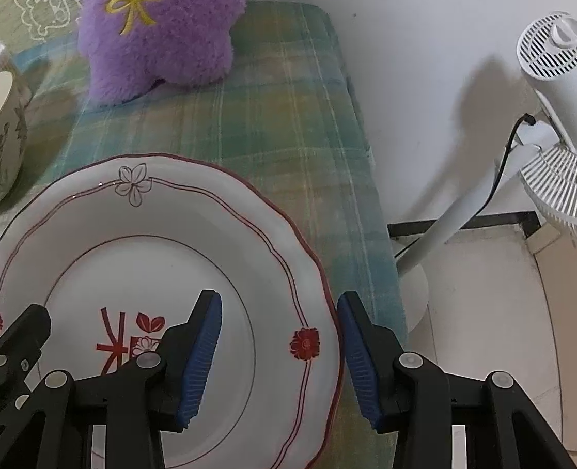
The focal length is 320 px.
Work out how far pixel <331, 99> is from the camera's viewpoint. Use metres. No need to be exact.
0.21

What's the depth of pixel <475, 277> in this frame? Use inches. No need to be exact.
35

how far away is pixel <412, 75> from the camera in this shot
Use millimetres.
393

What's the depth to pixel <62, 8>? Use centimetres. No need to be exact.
23

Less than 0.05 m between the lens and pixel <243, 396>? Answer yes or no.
No.

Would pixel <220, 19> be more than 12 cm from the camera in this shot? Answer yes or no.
Yes.

